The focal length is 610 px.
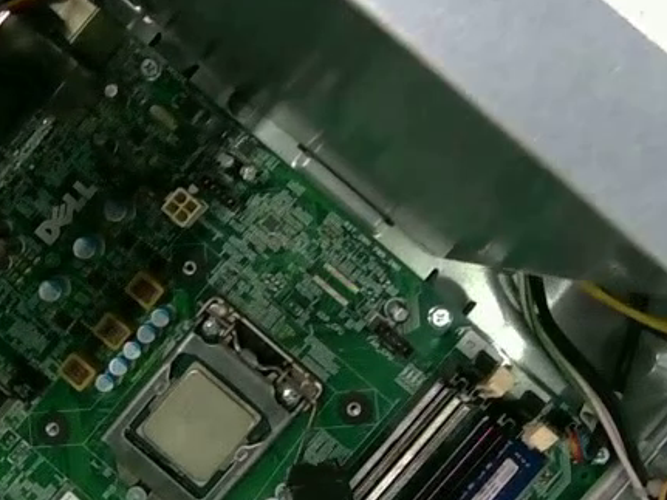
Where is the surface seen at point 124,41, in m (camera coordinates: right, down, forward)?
(-0.074, -0.074, 0.208)

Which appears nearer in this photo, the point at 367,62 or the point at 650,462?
the point at 367,62

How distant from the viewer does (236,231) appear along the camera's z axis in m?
0.214

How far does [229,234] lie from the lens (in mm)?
214

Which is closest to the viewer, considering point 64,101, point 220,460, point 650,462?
point 64,101

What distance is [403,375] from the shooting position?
8.63 inches

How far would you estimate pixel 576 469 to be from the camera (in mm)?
224

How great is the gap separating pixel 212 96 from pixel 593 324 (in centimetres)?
16.2

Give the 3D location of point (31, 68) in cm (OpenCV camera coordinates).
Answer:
(-9.2, -5.6, 17.8)

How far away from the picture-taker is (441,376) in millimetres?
216

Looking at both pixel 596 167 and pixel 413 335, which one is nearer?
pixel 596 167

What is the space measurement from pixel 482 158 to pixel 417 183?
0.157 ft

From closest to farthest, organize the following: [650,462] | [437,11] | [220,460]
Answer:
[437,11]
[220,460]
[650,462]

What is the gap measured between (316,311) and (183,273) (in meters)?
0.049

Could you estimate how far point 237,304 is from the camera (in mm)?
215

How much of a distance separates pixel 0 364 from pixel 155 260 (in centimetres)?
6.7

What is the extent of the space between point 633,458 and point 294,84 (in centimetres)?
17.0

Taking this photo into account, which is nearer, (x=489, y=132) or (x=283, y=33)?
(x=489, y=132)

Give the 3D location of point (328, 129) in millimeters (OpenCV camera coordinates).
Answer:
(-1, -31, 158)

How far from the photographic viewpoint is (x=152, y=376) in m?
0.210

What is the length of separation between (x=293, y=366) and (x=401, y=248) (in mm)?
57

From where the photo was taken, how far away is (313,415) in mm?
217

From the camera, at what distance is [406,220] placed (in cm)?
19.8
